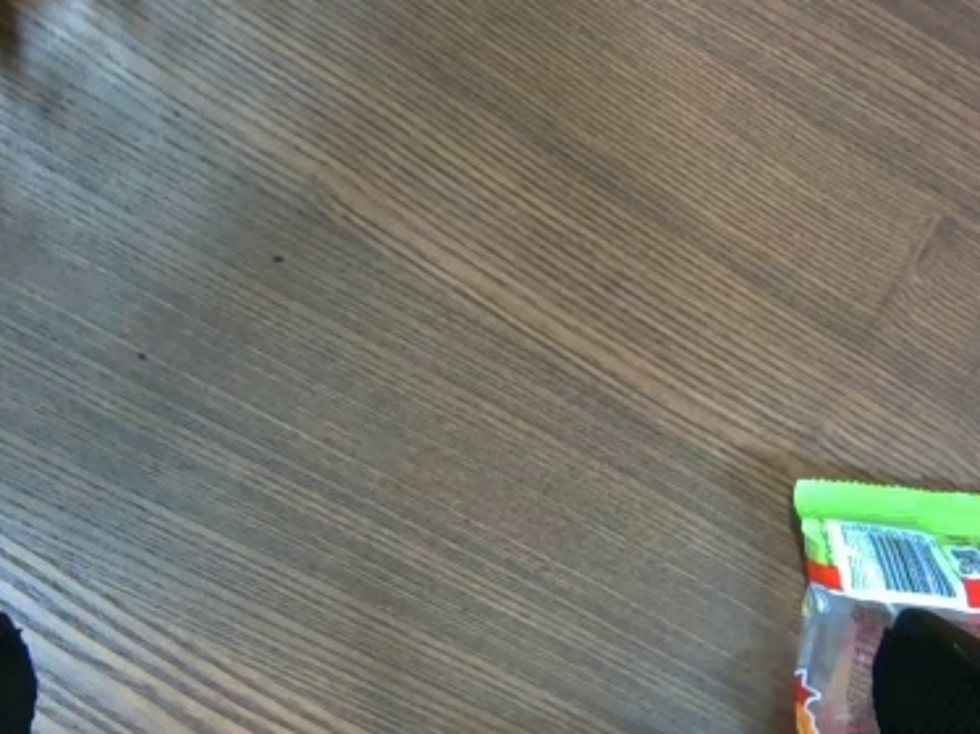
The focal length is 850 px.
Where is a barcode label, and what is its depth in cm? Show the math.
Pixel: (894, 567)
Edges: (894, 602), (902, 531)
Size in pixels = √((902 − 894)² + (602 − 531)²) = 71 px
Real size ≈ 2.1 cm
Distance = focal length × real size ÷ size in pixels = 850 × 2.1 ÷ 71 = 25.1 cm
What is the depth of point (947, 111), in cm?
26.0
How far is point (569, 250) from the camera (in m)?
0.248
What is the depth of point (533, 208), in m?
0.247
